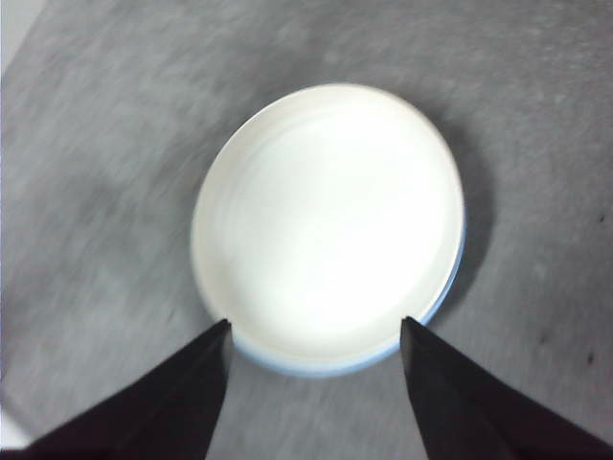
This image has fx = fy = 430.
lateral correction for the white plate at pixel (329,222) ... right
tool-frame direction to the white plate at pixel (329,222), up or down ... down
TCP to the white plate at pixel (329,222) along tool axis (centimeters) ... 20
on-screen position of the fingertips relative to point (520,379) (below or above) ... above
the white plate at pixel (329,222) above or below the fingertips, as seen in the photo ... above
